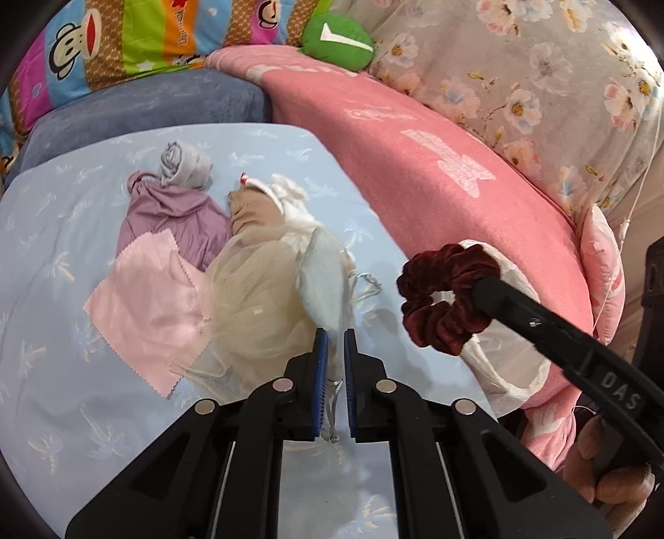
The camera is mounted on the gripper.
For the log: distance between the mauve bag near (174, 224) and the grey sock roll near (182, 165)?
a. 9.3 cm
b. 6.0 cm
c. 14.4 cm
b. 6.0 cm
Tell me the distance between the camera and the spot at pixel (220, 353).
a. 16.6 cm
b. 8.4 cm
a. 16.6 cm
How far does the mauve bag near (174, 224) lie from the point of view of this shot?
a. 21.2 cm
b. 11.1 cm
a. 21.2 cm
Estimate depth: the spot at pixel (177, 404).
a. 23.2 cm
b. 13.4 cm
b. 13.4 cm
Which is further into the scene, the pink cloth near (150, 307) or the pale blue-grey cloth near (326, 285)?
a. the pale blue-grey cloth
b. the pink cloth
b. the pink cloth
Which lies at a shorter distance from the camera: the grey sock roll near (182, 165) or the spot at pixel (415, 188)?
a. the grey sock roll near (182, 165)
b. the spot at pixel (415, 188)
a. the grey sock roll near (182, 165)
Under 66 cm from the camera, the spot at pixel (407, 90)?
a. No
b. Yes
a. No
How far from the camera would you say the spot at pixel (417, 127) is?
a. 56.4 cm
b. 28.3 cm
a. 56.4 cm
